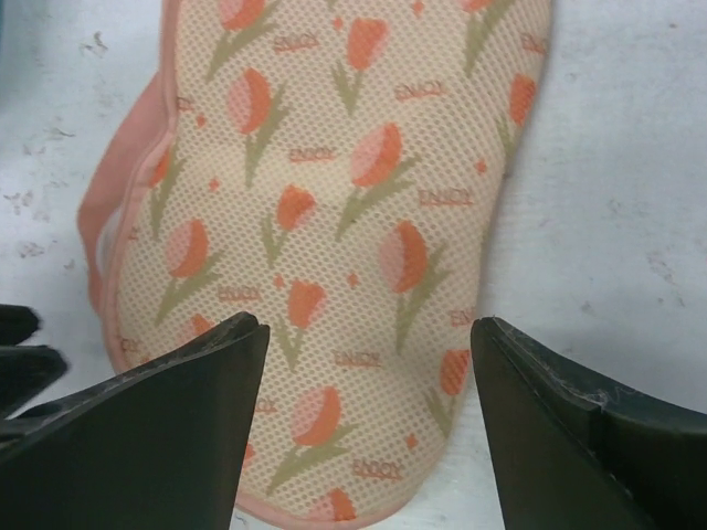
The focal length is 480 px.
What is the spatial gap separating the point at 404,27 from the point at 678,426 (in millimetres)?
190

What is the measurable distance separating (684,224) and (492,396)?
0.430 ft

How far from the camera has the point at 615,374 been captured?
7.90 inches

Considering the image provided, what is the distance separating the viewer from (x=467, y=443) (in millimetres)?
221

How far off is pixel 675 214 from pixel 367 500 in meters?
0.178

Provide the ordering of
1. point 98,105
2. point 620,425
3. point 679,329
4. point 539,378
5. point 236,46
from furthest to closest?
point 98,105
point 236,46
point 679,329
point 539,378
point 620,425

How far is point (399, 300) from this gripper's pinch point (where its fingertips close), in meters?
0.056

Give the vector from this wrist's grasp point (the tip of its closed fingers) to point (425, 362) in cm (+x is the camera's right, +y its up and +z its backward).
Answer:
(2.7, -2.3, -5.1)

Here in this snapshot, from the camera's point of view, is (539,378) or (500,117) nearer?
(539,378)

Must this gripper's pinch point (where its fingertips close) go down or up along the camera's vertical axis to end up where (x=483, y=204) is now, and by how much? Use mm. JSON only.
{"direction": "up", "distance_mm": 43}

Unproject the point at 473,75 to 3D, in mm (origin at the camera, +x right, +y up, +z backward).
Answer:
(49, 78, -194)

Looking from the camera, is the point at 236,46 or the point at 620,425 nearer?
the point at 620,425

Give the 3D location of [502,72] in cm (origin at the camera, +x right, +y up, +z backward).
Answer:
(6.1, 7.9, -19.4)

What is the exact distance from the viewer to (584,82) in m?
0.206

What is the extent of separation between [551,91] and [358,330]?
0.138m

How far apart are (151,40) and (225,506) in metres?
0.265

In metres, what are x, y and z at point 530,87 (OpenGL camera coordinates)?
(0.076, 0.075, -0.200)

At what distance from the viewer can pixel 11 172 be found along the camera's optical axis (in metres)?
0.317

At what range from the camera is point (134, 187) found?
24.3cm

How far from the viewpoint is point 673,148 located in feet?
0.637

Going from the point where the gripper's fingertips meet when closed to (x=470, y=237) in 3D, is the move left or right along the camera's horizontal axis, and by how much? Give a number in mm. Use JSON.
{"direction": "right", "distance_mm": 44}

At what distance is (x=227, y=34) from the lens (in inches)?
8.89

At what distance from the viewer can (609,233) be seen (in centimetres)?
20.2

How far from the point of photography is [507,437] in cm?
11.3

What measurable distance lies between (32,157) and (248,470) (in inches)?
9.55

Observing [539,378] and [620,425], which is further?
[539,378]

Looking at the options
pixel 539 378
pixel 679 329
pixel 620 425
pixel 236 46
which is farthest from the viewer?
pixel 236 46
